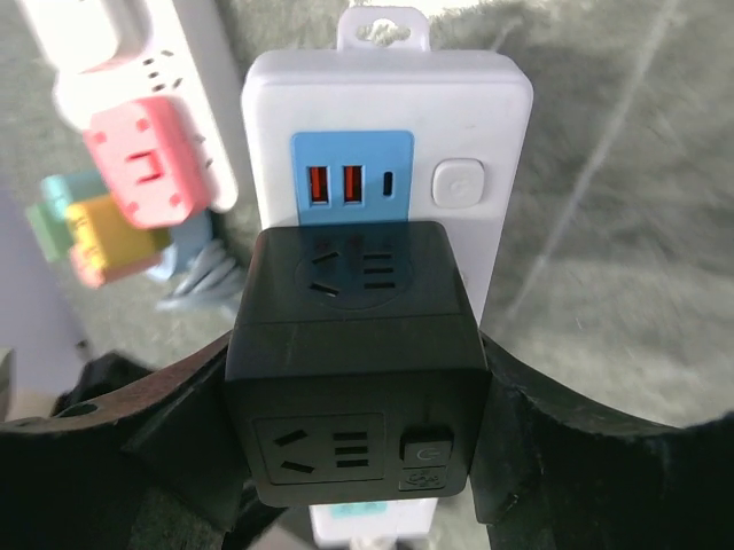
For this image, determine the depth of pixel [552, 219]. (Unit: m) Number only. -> 0.179
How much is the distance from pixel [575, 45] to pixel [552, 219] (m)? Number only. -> 0.063
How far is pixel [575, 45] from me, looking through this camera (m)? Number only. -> 0.147
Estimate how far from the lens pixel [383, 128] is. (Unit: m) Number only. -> 0.113
